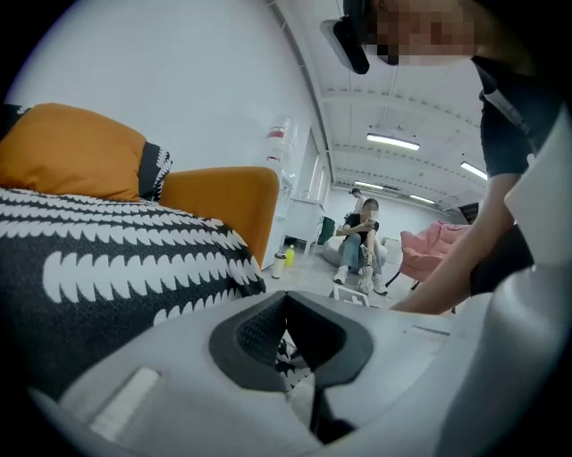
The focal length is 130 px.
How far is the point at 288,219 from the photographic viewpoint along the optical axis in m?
2.129

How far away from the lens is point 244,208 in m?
0.286

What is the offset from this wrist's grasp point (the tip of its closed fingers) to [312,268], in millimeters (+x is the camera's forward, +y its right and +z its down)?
(1317, 282, 408)

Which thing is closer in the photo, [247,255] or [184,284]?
[184,284]

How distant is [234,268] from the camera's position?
21.4 cm

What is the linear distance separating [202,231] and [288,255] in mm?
1164

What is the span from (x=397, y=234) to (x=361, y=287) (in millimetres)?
4965

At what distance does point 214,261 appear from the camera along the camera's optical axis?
0.188 meters

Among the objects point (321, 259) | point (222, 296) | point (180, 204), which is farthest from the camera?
point (321, 259)

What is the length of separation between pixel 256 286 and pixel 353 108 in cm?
333.0

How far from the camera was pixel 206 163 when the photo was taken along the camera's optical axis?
29.08 inches

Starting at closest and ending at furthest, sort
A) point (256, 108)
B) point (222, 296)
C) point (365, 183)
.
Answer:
point (222, 296) < point (256, 108) < point (365, 183)

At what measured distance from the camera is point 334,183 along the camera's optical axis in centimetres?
529.7

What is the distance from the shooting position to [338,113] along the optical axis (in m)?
2.287

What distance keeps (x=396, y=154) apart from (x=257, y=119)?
3625mm

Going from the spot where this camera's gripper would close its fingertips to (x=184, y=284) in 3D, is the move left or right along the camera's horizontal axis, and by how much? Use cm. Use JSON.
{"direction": "left", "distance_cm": 13.2}

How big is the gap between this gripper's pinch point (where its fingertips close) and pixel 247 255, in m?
0.160

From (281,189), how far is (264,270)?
67.6cm

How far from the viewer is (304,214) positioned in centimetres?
204.5

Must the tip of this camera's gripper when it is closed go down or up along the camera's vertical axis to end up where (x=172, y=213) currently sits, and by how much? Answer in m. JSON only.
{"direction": "up", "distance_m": 0.079}

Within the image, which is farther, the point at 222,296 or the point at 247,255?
the point at 247,255

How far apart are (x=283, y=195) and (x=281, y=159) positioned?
0.285 metres

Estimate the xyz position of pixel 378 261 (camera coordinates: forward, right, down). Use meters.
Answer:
(1.155, 0.911, 0.344)

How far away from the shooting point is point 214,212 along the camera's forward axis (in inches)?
12.25

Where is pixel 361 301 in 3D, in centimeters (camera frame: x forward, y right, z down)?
(18.9, 12.5, 12.4)

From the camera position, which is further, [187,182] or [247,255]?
[187,182]

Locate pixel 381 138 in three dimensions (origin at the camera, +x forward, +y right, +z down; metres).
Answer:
(2.431, 2.221, -2.047)
